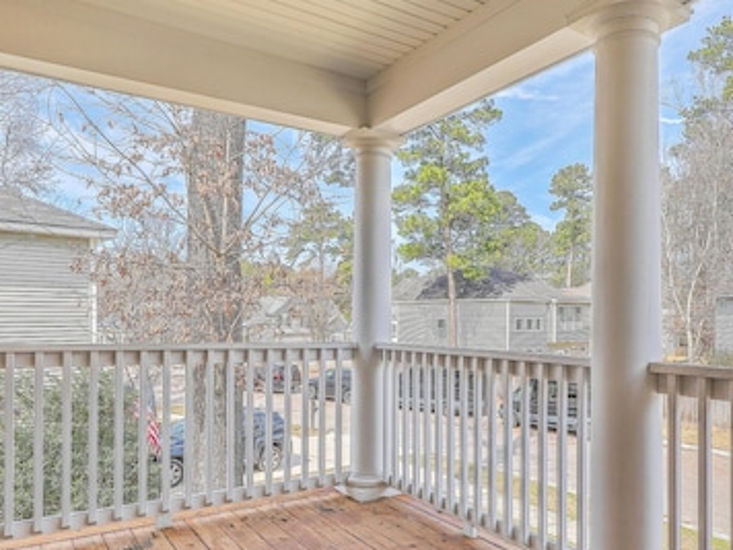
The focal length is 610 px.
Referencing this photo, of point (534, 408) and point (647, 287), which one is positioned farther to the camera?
point (534, 408)

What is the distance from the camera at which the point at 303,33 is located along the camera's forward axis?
355 cm

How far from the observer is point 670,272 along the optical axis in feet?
7.78

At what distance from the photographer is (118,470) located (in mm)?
3257

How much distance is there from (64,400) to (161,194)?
7.55ft

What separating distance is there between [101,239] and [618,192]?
159 inches

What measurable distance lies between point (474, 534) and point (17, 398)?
3.30m

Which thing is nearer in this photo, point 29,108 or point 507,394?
point 507,394

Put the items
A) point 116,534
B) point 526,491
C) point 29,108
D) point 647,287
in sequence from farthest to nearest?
point 29,108 → point 116,534 → point 526,491 → point 647,287

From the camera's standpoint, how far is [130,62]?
3.41 meters

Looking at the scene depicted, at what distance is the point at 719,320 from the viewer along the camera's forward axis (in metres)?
2.17

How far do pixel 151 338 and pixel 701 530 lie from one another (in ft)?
14.0

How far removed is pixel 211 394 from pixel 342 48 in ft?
7.12

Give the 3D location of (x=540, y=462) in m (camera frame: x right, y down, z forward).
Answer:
(0.83, 0.89, 2.76)

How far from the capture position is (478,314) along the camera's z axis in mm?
3502

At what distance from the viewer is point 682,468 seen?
2230 millimetres

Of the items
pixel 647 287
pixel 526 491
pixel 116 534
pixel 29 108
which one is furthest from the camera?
pixel 29 108

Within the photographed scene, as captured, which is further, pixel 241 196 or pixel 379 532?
pixel 241 196

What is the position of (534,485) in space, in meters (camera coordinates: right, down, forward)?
(0.96, 1.19, 3.28)

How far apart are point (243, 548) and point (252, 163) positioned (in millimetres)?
3280

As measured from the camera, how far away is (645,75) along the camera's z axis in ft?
7.59

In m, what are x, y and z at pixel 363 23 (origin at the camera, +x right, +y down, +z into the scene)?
(0.00, -1.32, 3.37)

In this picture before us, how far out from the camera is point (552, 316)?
296 centimetres
